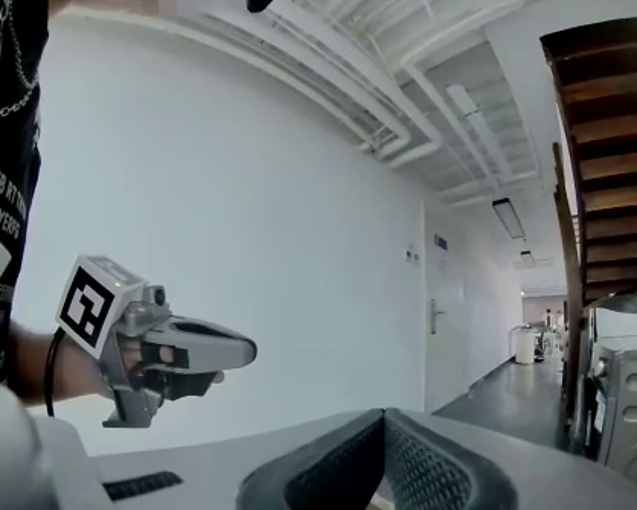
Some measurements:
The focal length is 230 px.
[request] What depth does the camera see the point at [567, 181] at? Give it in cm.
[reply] 137.0
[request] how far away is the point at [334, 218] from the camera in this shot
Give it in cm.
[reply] 147.0
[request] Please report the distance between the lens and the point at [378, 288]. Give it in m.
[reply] 1.567
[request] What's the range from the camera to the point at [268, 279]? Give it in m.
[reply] 1.161
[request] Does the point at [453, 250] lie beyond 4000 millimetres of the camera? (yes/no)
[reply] No.
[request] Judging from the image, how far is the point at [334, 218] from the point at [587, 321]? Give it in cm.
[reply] 184.4
